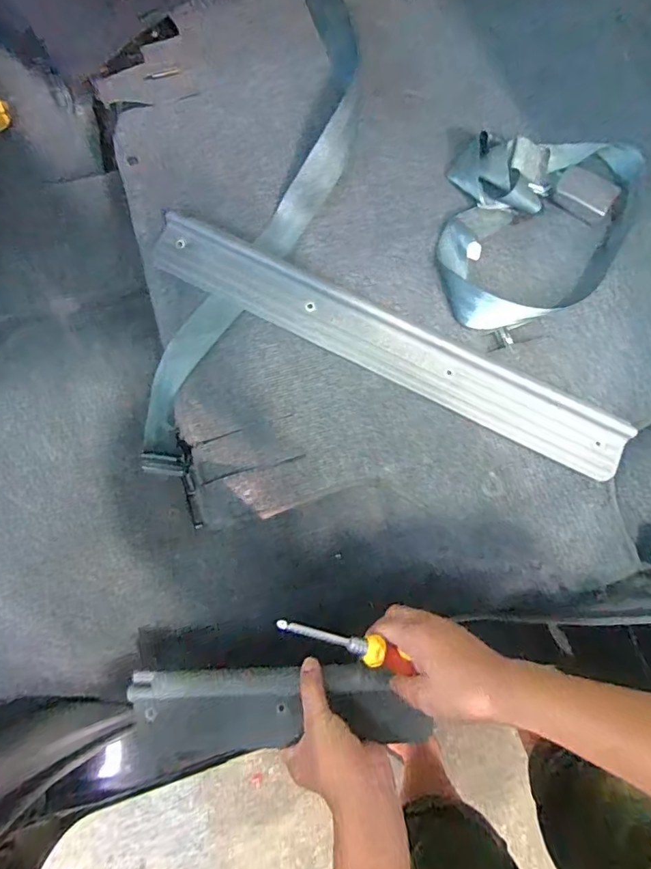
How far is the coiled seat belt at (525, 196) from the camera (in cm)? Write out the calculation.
Edge pixels: (439, 233), (627, 231)
Real span ~ 23.8 cm
Span in the image = sqrt((627 - 439)**2 + (233 - 231)**2) = 188 px
Focal length ~ 470 px
Depth = focal length * real span / span in the image = 470 * 23.8 / 188 = 59.5 cm
